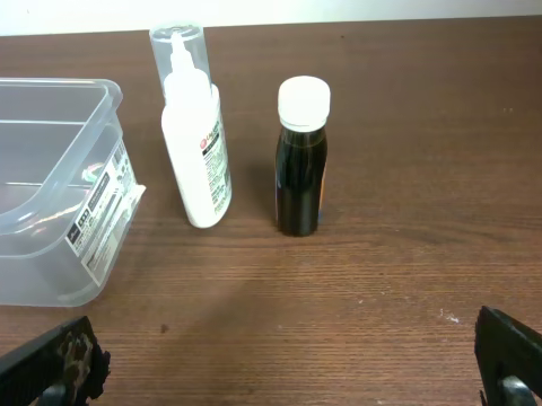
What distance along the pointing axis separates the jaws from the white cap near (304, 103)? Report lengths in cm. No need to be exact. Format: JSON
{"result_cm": 14}
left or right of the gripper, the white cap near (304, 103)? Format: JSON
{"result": "right"}
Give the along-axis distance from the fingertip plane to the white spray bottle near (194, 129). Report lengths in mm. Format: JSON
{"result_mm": 147}
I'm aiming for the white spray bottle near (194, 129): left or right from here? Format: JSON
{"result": "left"}
